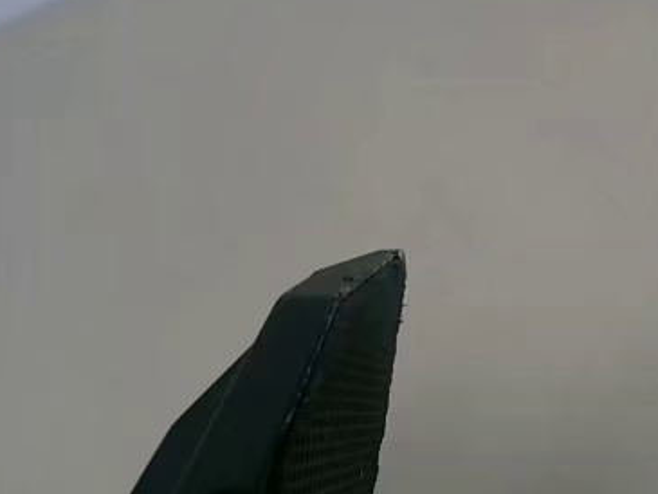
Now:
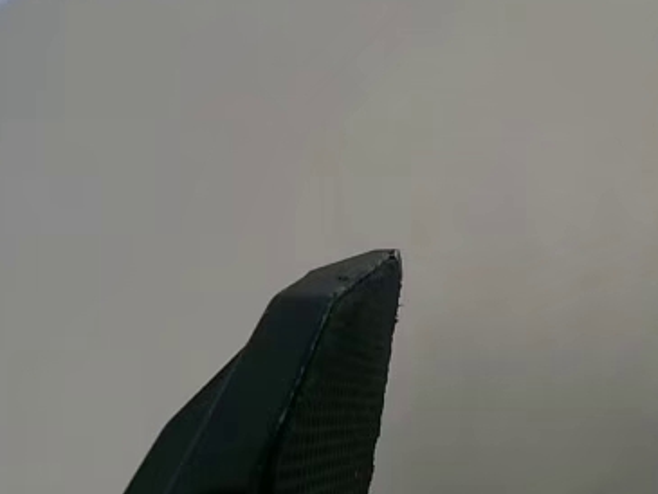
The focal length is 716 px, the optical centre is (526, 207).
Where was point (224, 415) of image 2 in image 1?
on the gripper
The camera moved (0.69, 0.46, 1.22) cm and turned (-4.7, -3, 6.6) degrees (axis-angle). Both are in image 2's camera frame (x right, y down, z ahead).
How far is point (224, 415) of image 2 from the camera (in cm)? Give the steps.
In image 1: it moves with the camera, so can't triangulate
Depth by eye ≈ 6.3 cm
